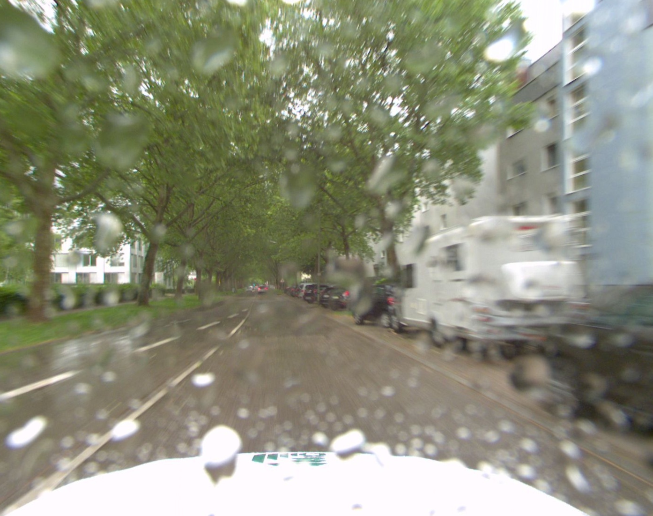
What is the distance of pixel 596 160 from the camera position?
22784 millimetres

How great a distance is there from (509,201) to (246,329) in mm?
22750

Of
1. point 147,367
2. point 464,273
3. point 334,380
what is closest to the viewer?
point 334,380

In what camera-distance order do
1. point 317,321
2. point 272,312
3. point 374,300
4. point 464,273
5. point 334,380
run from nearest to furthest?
1. point 334,380
2. point 464,273
3. point 374,300
4. point 317,321
5. point 272,312

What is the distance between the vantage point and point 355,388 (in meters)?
6.82

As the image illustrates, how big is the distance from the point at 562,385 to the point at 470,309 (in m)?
3.80

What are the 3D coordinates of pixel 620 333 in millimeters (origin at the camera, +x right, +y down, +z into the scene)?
(2770, 726, 4594)

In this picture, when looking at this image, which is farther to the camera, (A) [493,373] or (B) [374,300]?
(B) [374,300]

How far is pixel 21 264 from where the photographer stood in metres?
46.8

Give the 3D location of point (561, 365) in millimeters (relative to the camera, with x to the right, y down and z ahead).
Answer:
(2587, 1191, 5300)

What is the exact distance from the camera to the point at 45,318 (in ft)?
52.7

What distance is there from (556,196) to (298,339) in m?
21.0

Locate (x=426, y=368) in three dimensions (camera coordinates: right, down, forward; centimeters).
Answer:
(182, 202, 856)

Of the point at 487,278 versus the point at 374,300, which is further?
the point at 374,300

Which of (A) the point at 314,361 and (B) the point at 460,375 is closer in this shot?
(B) the point at 460,375

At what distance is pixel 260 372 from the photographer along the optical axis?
26.0ft

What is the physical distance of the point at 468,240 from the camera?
29.7 feet

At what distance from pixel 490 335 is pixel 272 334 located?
7436 millimetres

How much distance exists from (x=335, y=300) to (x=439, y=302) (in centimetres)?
1619

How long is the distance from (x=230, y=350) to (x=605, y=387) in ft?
26.4

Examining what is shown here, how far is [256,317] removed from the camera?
2287 centimetres

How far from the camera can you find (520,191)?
101 feet

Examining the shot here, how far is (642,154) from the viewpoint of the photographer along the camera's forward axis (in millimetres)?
21137
